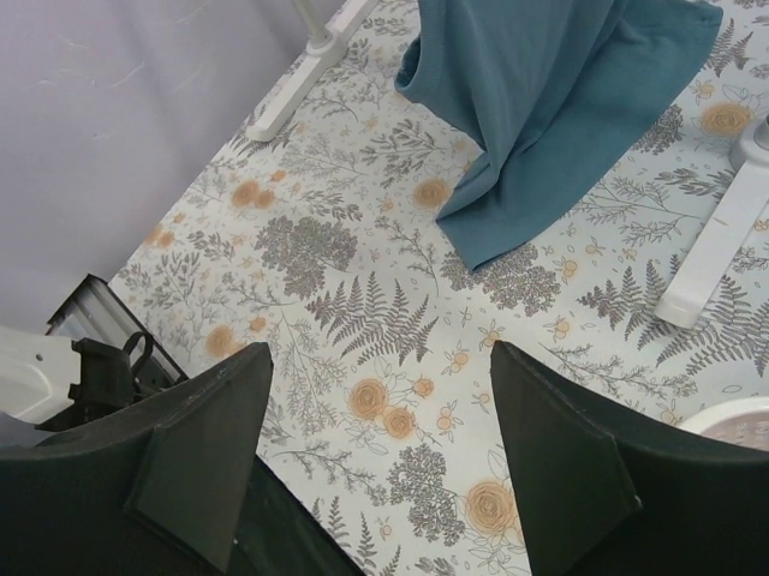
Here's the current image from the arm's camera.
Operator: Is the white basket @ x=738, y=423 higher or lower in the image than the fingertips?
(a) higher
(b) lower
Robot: (b)
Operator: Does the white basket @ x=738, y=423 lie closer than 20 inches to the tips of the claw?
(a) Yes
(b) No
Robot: (a)
